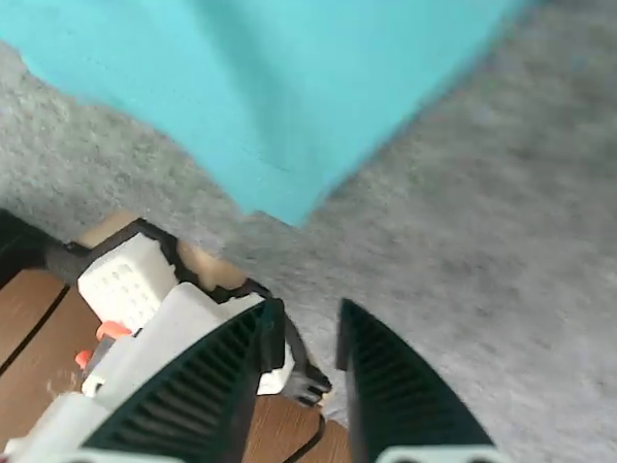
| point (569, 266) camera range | 13.5 cm |
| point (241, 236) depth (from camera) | 17.6 cm |
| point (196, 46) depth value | 12.5 cm |
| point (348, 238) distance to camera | 15.7 cm |
